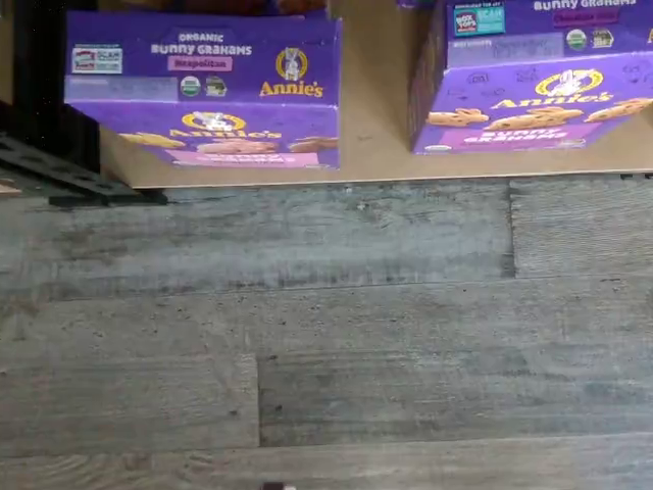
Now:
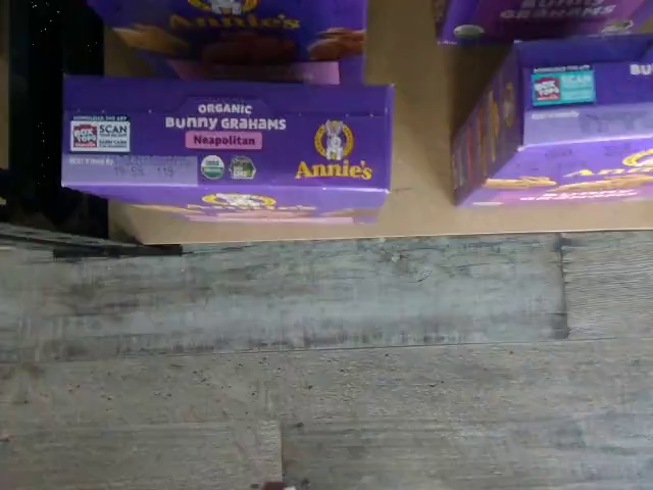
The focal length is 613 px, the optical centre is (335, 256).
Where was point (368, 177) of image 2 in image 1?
[320, 95]
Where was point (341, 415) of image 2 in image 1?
[312, 348]
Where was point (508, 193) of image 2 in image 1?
[451, 132]
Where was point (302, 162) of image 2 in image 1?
[265, 82]
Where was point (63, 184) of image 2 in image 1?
[65, 100]
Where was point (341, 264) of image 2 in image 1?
[312, 213]
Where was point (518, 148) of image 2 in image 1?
[444, 72]
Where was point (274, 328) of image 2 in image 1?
[252, 270]
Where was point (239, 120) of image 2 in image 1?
[212, 47]
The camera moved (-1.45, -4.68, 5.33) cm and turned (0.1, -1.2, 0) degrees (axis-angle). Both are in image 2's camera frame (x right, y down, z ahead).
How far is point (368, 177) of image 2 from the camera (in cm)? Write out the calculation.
In image 1: (320, 95)
Lens distortion: small
With the camera's turn undone = (320, 95) rotated by (-0.1, 1.2, 0) degrees = (333, 96)
Shift in y = 96 − 177 = -81 px
Pixels from centre = 96 − 256 = -160 px
Depth = (focal length × move down − pixels from centre × move ahead) / shift = (613 × (-4.68) − (-160) × 5.33) / (-81) = (-2868.84 − (-852.8)) / (-81) = -2016.04 / (-81) = 24.9 cm
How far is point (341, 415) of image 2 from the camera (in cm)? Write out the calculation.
In image 1: (312, 348)
Lens distortion: small
With the camera's turn undone = (312, 348) rotated by (-0.1, 1.2, 0) degrees = (325, 349)
Shift in y = 349 − 415 = -66 px
Pixels from centre = 349 − 256 = 93 px
Depth = (focal length × move down − pixels from centre × move ahead) / shift = (613 × (-4.68) − 93 × 5.33) / (-66) = (-2868.84 − 495.69) / (-66) = -3364.53 / (-66) = 51.0 cm
